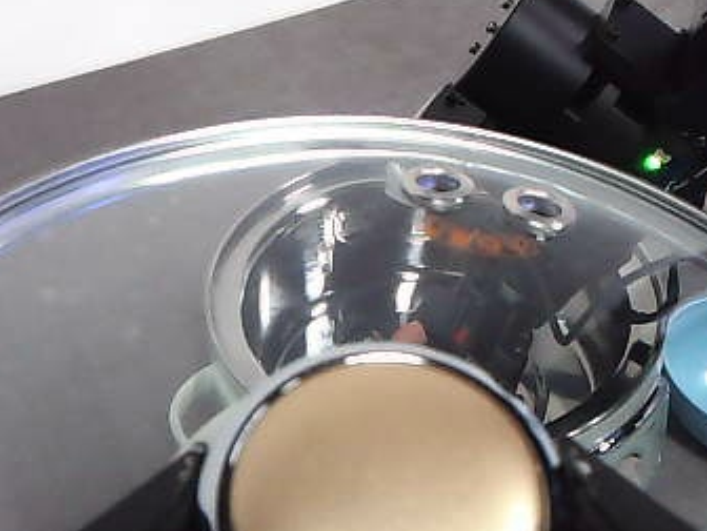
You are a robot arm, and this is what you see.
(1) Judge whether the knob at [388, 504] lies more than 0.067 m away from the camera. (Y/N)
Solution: Y.
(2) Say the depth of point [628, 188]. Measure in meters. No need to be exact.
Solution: Close to 0.20 m.
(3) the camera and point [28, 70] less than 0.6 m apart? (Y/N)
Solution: N.
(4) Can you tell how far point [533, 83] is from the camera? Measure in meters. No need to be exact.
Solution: About 0.42 m from the camera.
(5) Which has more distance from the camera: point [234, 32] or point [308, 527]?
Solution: The farther one is point [234, 32].
